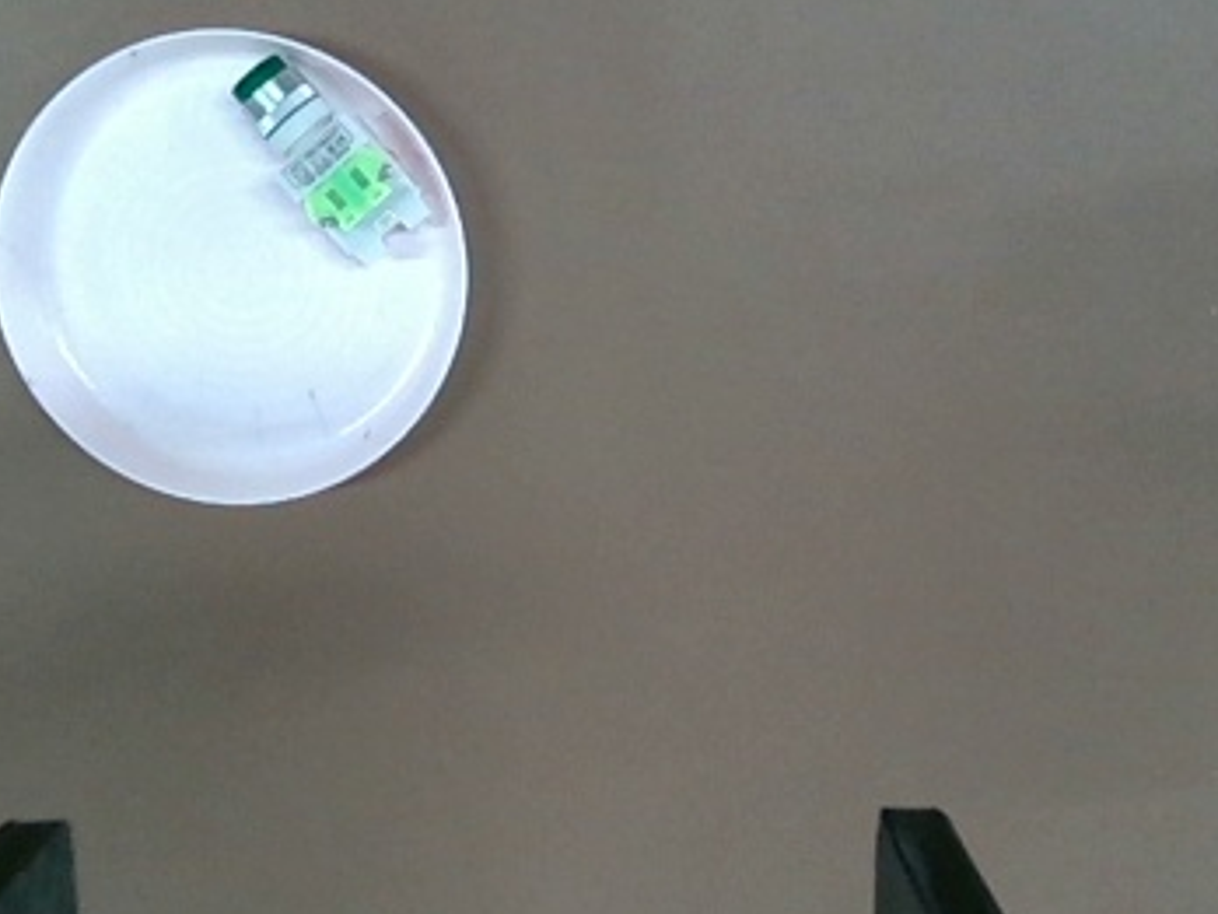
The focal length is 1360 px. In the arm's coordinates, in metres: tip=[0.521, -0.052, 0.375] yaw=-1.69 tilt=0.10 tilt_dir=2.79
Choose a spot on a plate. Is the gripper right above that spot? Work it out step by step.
Plate: at (190, 330)
Where the gripper would land: (567, 309)
Offset right in the picture ≈ -0.151 m
Offset up in the picture ≈ -0.006 m
Picture right, in the arm's axes = (cos(yaw), sin(yaw)) = (cos(-1.69), sin(-1.69)) = (-0.119, -0.993)
Picture up, in the arm's axes = (-sin(yaw), cos(yaw)) = (0.993, -0.119)
Move = offset right × picture right + offset up × picture up = -0.151 × (-0.119, -0.993) + (-0.006) × (0.993, -0.119) = (0.012, 0.151) m
Goal = tip + move = (0.521, -0.052) + (0.012, 0.151) = (0.533, 0.099) m
Length of the move = √(0.012² + 0.151²) = 0.151 m
Lined up (within 0.02 m)? 0.151 ≥ 0.02, so no
